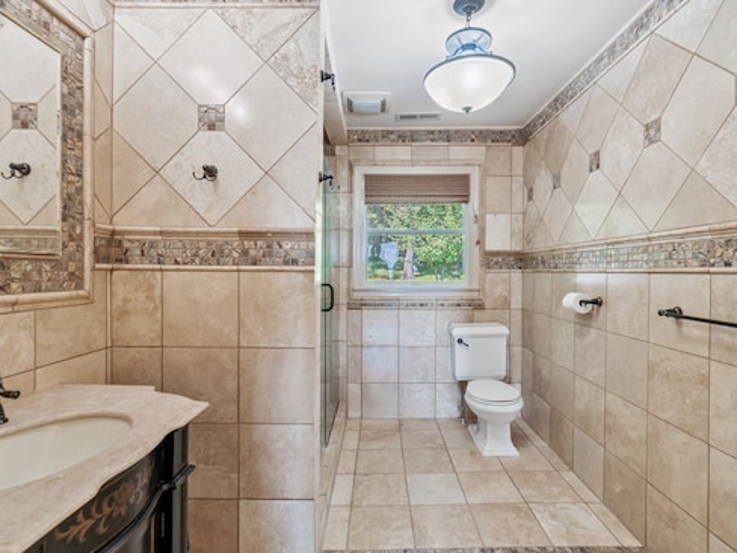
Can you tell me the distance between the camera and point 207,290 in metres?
1.45

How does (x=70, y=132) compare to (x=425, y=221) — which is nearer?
(x=70, y=132)

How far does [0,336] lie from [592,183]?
97.4 inches

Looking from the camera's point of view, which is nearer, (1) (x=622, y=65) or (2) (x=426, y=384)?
(1) (x=622, y=65)

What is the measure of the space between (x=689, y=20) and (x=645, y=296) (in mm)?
1069

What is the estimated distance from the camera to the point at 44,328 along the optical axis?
1.18 meters

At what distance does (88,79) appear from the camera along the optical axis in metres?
1.34

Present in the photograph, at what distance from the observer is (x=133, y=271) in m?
1.45

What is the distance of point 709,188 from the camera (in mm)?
1243

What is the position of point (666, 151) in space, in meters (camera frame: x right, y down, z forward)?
(1.19, -0.50, 1.42)

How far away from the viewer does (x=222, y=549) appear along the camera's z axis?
1.44 metres

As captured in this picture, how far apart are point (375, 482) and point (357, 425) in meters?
0.73

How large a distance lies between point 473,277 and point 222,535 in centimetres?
225

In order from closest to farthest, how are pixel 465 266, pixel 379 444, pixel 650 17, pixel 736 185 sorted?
pixel 736 185, pixel 650 17, pixel 379 444, pixel 465 266

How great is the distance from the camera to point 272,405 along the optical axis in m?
1.44

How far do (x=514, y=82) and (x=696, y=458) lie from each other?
2.05 metres

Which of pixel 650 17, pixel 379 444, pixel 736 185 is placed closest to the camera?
pixel 736 185

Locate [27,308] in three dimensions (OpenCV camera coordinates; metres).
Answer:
(-1.03, 0.10, 1.13)

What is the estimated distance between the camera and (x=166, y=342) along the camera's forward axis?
1.45m

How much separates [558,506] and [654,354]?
91cm

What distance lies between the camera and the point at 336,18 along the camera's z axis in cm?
164

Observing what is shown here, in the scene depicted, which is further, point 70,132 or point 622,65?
point 622,65

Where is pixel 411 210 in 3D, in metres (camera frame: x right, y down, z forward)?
(0.36, -0.54, 2.96)
